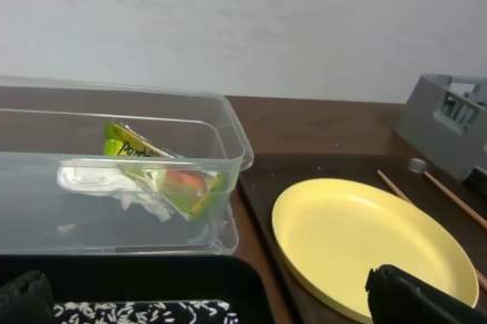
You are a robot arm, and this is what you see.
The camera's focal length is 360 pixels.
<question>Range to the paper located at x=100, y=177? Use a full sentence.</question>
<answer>Looking through the camera, the paper located at x=100, y=177 is about 0.258 m away.</answer>
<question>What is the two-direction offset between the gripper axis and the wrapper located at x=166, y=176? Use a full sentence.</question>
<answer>Aligning the claw with the wrapper located at x=166, y=176 in the gripper's frame takes 0.030 m to the left and 0.057 m down.</answer>
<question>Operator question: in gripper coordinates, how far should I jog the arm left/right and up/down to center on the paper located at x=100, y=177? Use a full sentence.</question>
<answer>The in-plane displacement from the gripper axis to the paper located at x=100, y=177 amounts to 0.076 m to the left and 0.053 m down.</answer>
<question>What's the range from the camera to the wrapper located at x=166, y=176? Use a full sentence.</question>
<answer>From the viewpoint of this photo, the wrapper located at x=166, y=176 is 0.269 m away.</answer>
